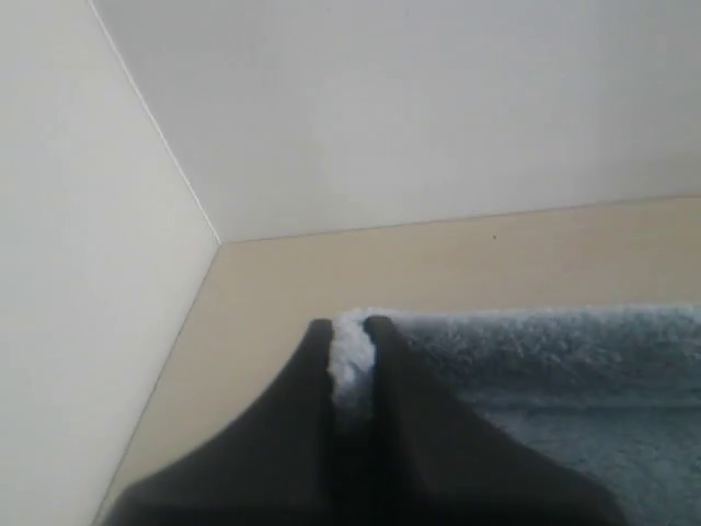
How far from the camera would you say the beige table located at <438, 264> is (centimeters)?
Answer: 73 centimeters.
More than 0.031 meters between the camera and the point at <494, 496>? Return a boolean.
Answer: True
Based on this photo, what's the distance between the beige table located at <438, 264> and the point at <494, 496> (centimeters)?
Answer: 68 centimeters.
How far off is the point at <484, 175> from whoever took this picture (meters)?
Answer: 0.73 meters.
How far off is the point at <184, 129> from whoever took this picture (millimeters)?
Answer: 748 millimeters.
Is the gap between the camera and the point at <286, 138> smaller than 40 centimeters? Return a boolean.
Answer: False
